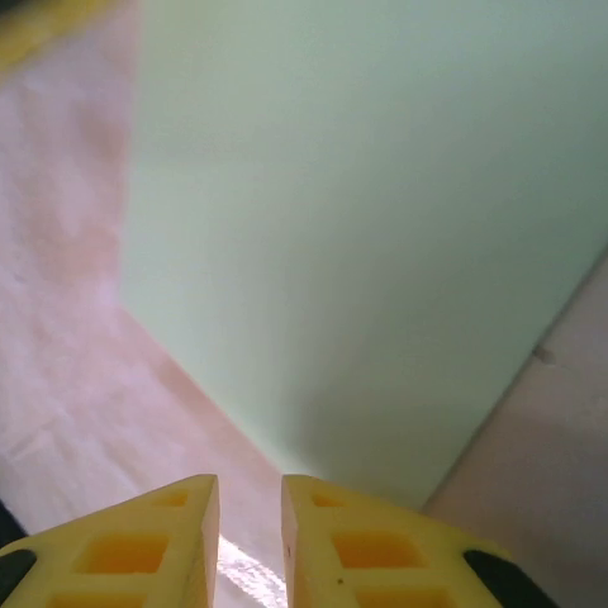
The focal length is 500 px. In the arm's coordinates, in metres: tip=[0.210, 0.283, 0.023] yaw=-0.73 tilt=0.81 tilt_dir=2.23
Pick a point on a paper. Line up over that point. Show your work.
Paper: at (375, 227)
Where the gripper would land: (300, 466)
Offset right in the image ≈ 0.014 m
Offset up in the image ≈ 0.050 m
Image right, in the arm's axes = (cos(yaw), sin(yaw)) = (cos(-0.73), sin(-0.73)) = (0.745, -0.667)
Image up, in the arm's axes = (-sin(yaw), cos(yaw)) = (0.667, 0.745)
Move = offset right × image right + offset up × image up = 0.014 × (0.745, -0.667) + 0.050 × (0.667, 0.745) = (0.044, 0.028) m
Goal = tip + move = (0.210, 0.283) + (0.044, 0.028) = (0.254, 0.311) m
Distance to move = √(0.044² + 0.028²) = 0.052 m
Lined up already (within 0.02 m)? 0.052 ≥ 0.02, so no
